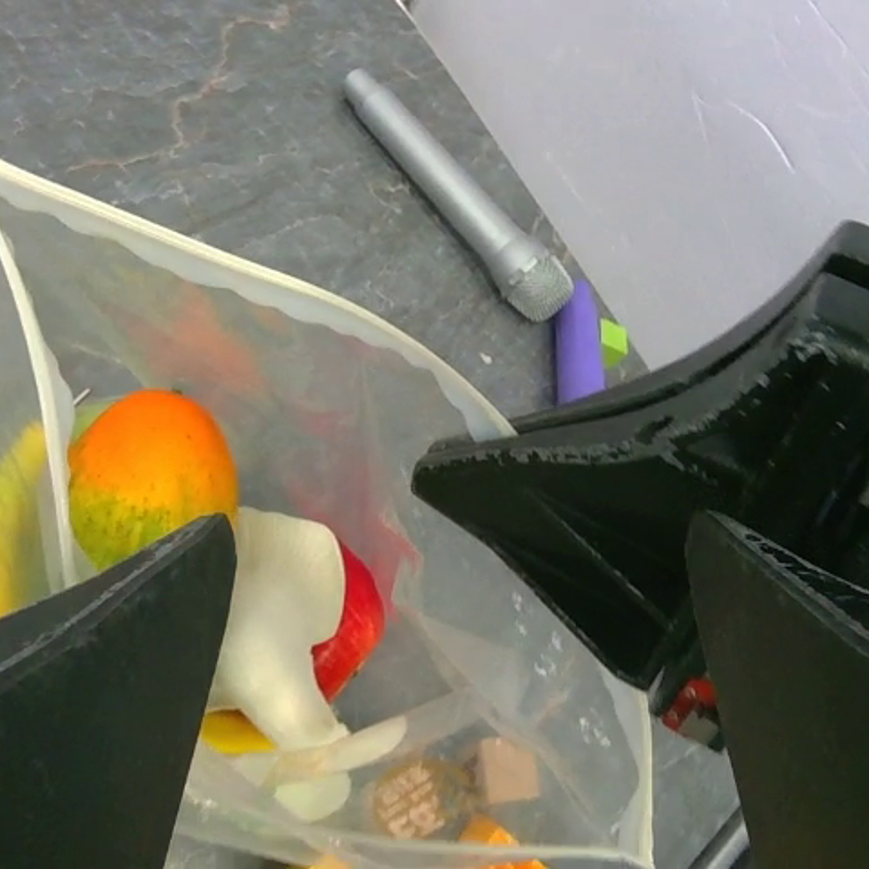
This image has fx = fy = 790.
Camera-relative depth: does the purple stick at pixel (576, 350) move closer or farther to get to the orange-green mango at pixel (145, 475)?
A: closer B: farther
Answer: A
The red tomato at pixel (359, 614) or the zip-top bag at pixel (498, 661): which is farther from the fingertips of the gripper?
A: the red tomato B: the zip-top bag
Answer: A
Is the hand placed to the right of the orange-green mango at pixel (145, 475)?
A: No B: Yes
Answer: B
which direction does the purple stick at pixel (576, 350) need to be dragged to reach the orange-green mango at pixel (145, 475), right or left?
A: left B: right
Answer: A
